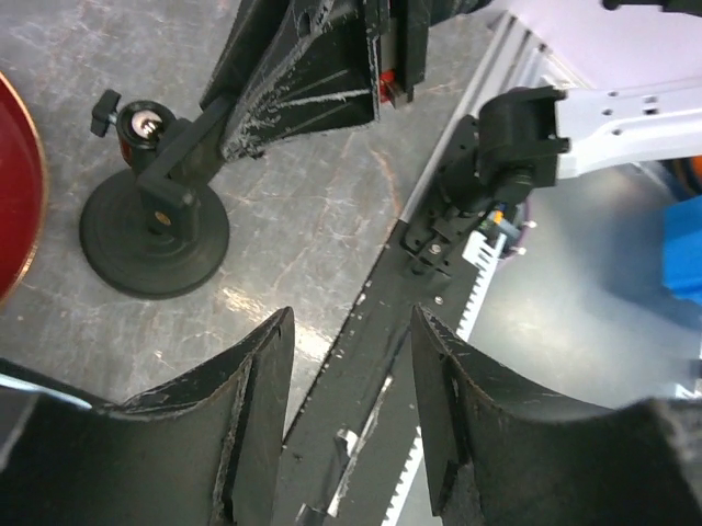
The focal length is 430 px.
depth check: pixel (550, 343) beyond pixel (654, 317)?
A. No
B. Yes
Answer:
A
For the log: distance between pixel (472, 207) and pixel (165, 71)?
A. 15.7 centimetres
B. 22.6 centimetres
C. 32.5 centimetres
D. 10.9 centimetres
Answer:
C
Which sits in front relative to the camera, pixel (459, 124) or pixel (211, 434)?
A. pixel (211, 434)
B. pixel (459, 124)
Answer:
A
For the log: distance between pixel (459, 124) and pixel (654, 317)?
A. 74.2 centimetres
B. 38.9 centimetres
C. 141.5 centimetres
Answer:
B
